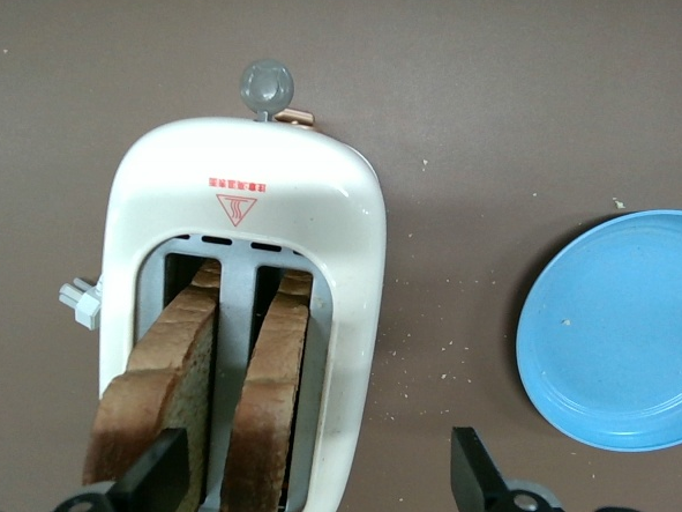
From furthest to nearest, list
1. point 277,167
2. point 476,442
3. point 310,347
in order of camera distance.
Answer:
1. point 310,347
2. point 277,167
3. point 476,442

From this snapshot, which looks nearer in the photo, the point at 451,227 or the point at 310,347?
the point at 310,347

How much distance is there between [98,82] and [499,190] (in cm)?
31.2

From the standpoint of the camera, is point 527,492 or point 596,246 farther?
point 596,246

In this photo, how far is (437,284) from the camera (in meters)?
0.359

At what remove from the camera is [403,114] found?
0.335 m

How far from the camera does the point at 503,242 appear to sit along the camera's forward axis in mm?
351

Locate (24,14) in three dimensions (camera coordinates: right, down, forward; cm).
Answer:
(-22.8, -17.4, 32.9)

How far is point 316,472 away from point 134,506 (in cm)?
11.7

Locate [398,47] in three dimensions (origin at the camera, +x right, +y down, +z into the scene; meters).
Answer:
(0.042, -0.150, 0.326)

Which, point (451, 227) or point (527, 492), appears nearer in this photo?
point (527, 492)

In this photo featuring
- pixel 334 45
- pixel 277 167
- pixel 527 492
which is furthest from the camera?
pixel 334 45

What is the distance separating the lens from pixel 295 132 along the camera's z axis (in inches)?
7.66

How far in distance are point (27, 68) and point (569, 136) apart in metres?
0.407

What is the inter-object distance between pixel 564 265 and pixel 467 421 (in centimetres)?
15.7

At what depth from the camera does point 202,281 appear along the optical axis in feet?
0.729

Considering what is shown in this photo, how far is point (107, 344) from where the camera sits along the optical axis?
0.208 m

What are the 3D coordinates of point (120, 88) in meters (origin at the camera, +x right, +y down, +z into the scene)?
(-0.164, -0.125, 0.337)

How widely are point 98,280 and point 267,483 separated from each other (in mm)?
273

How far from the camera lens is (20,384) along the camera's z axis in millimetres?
388

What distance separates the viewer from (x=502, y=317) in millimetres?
363

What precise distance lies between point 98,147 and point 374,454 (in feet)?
1.119

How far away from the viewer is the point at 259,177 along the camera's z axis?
18.7cm
